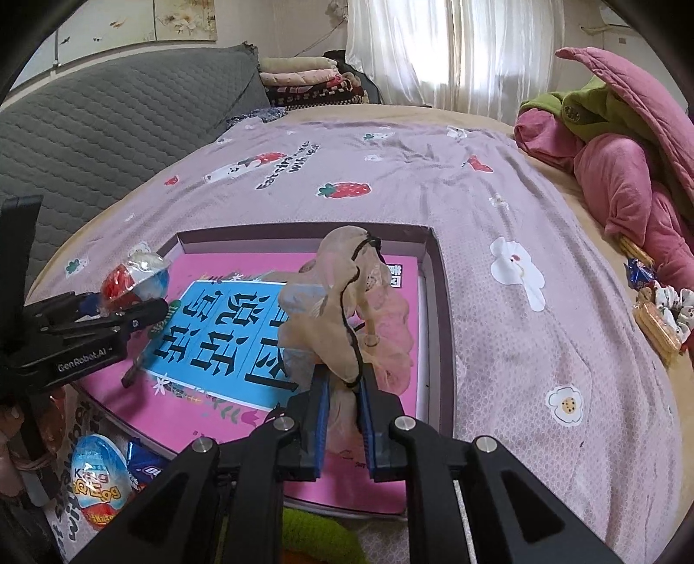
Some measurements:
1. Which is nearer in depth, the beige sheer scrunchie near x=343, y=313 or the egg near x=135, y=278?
the beige sheer scrunchie
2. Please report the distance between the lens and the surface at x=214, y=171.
49.0cm
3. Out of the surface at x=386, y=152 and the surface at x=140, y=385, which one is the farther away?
the surface at x=386, y=152
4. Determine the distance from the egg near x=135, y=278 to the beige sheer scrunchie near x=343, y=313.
16.5cm
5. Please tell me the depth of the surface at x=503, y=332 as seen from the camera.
17.4cm
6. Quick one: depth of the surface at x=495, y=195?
33.4cm
